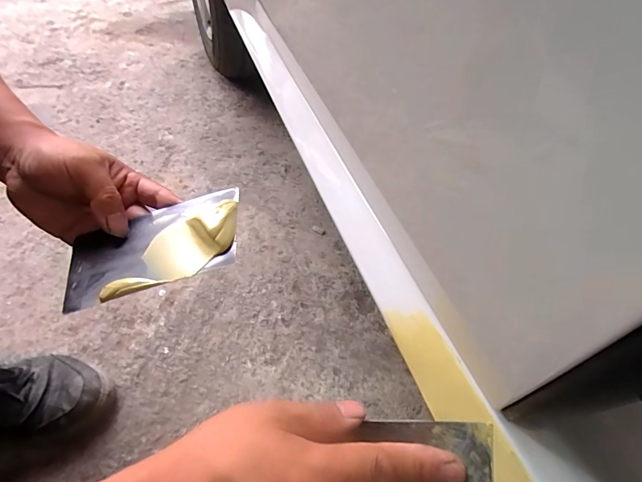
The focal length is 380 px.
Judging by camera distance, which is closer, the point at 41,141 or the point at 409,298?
the point at 409,298

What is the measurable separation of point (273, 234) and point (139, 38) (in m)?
0.977

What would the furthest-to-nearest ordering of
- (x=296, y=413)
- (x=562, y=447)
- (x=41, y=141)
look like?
(x=41, y=141) > (x=296, y=413) > (x=562, y=447)

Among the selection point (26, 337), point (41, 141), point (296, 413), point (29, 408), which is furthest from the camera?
point (26, 337)

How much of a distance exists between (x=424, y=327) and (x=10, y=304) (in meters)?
0.616

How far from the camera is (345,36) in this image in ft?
1.935

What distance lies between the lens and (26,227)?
0.654 m

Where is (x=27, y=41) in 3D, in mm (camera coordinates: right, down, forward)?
(-921, -627, 1188)

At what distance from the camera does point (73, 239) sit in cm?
31.4

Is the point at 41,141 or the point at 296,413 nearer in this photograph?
the point at 296,413

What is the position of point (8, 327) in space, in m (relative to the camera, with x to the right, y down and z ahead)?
(-0.444, 0.123, 0.538)

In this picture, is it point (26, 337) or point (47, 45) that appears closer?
point (26, 337)

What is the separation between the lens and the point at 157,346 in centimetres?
51.6

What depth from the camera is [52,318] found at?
54.3cm

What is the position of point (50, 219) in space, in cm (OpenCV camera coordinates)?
(-22.0, -1.7, 30.8)

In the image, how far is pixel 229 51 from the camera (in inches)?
33.69

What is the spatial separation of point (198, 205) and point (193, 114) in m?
0.697

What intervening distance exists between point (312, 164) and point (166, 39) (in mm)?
1139

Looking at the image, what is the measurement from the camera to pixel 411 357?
0.802 ft

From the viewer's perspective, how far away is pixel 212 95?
3.184ft

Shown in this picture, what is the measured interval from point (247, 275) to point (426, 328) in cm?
40.5

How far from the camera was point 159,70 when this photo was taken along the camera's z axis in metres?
1.070

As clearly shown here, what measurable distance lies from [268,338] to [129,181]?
29.9cm
